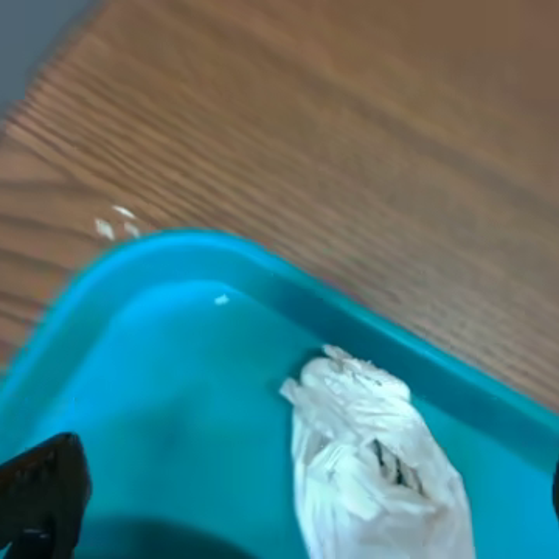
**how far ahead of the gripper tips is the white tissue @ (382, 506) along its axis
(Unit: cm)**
roughly 3.4 cm

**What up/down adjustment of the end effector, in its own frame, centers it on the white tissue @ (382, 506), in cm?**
down 5.1 cm

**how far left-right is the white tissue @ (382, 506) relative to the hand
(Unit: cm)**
right 1.9 cm

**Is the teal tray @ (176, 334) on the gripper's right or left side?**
left

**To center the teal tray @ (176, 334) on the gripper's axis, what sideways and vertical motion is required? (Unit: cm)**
left 5.2 cm, then down 2.3 cm

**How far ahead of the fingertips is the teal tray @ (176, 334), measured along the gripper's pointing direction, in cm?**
roughly 8.5 cm

